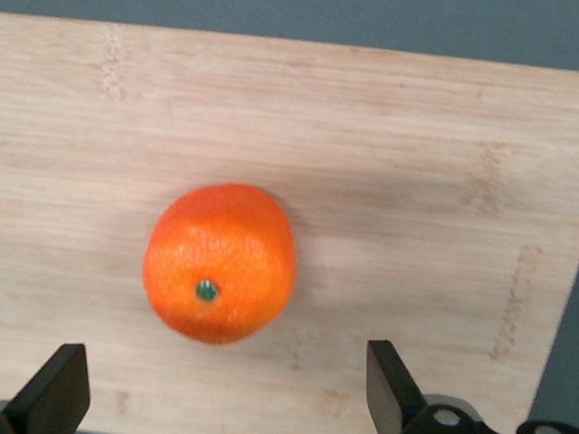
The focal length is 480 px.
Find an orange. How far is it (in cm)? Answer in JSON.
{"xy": [221, 278], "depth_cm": 19.3}
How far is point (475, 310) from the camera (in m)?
0.25
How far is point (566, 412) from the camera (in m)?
0.28
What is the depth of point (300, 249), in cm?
24.6
